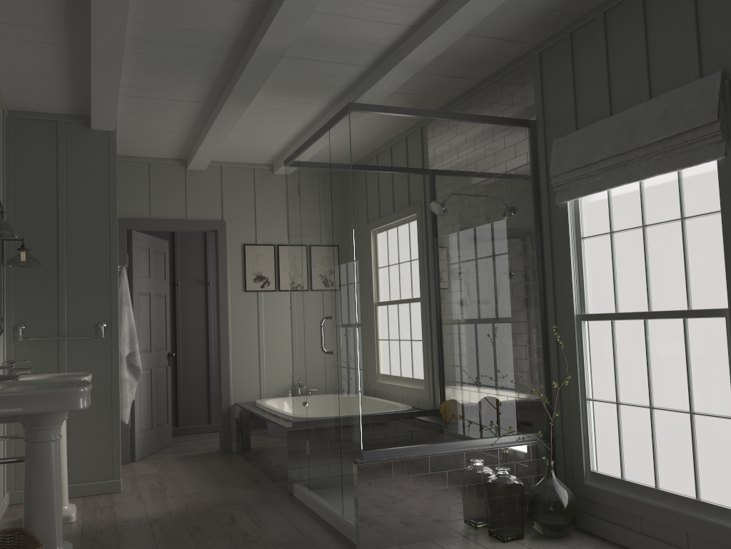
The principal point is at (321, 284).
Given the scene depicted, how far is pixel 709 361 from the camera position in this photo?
2758mm

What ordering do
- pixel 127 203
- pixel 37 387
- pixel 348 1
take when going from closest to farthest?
pixel 348 1 < pixel 37 387 < pixel 127 203

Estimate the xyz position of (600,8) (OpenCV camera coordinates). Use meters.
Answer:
(1.46, -1.43, 3.29)

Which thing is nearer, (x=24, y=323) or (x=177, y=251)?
(x=24, y=323)

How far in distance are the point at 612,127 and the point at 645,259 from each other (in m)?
0.69

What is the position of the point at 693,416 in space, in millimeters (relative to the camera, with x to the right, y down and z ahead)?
(1672, 592, 2835)

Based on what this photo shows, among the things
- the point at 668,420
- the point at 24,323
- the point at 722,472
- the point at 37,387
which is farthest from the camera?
the point at 24,323

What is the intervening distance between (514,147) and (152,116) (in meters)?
2.67

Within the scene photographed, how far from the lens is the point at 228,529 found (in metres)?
3.67

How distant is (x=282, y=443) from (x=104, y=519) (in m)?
1.26

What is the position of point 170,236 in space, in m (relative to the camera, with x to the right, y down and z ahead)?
(-1.71, -0.55, 7.18)

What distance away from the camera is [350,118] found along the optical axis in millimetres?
3421

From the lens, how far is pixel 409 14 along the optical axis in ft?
10.9

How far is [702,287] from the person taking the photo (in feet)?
9.26

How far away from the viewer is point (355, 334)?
3.38m

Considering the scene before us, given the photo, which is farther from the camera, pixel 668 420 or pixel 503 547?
pixel 503 547

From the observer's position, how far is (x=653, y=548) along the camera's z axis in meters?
3.01

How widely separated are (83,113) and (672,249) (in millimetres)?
3963

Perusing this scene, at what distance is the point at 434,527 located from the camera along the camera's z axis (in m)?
3.36

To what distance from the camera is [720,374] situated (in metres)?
2.71

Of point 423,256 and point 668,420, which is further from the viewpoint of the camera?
point 423,256

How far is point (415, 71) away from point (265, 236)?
2.73 meters

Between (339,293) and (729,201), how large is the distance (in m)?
1.91
